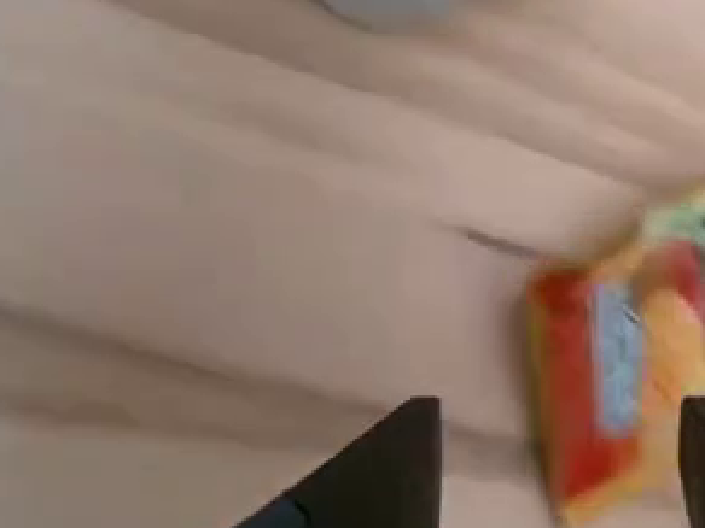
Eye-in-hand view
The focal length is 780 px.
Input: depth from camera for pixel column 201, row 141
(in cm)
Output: 14.4 centimeters
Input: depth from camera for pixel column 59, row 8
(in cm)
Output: 14.1 centimeters
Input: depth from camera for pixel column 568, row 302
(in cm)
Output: 15.2 centimeters
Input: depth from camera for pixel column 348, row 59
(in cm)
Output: 15.5 centimeters
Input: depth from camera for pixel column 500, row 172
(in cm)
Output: 16.1 centimeters
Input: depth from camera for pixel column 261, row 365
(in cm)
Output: 14.2 centimeters
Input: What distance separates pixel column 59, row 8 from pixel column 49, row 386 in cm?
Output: 6.2 centimeters
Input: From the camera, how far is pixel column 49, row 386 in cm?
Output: 13.2 centimeters
